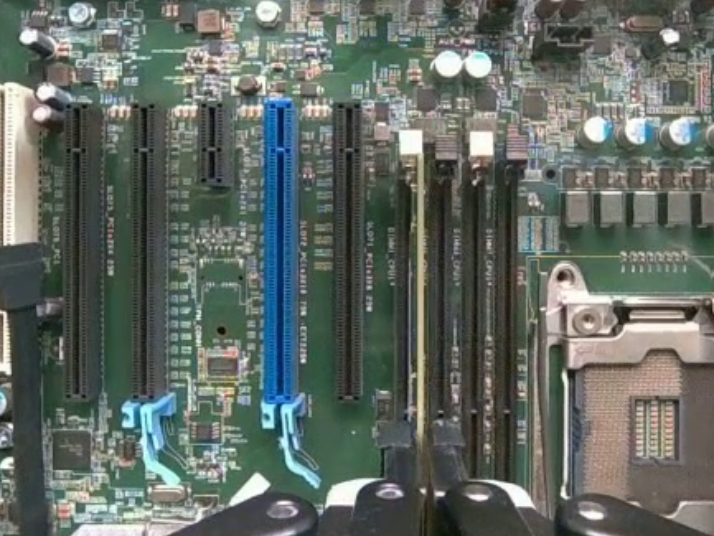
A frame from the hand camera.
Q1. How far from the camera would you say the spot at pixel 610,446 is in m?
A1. 0.202 metres.

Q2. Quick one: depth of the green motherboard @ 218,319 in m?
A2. 0.207 metres.

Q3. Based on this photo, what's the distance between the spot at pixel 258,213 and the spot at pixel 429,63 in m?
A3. 0.072 metres.

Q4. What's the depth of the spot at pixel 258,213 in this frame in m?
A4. 0.204 metres.

